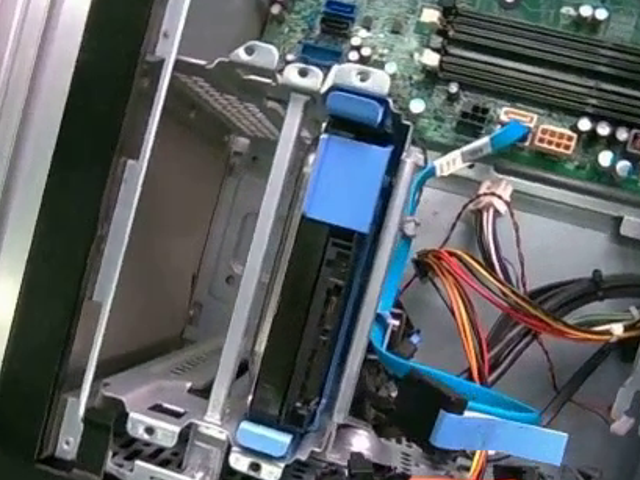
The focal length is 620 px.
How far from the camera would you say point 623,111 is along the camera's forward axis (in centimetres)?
31.0

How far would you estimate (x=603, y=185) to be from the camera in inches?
12.54

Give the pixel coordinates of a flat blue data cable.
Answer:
(473, 418)

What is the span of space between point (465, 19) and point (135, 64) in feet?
0.645

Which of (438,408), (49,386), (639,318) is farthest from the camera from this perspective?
(639,318)

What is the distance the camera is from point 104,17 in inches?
7.24

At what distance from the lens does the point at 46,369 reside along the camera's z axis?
0.183 metres

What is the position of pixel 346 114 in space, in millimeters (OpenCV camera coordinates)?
(8, -37, 186)

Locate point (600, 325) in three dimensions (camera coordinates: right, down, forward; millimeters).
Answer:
(139, 43, 306)

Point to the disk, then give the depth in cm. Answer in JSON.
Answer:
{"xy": [335, 265], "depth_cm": 19.4}

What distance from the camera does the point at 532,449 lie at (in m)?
0.139

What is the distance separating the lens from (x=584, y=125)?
30.7cm

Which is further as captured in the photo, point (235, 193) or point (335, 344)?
point (235, 193)

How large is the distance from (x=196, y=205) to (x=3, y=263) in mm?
147

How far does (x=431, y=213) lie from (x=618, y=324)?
0.361ft

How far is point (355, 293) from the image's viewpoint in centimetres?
19.6

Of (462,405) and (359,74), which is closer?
(462,405)

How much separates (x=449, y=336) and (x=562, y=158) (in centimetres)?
10.9

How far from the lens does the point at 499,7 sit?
12.77 inches
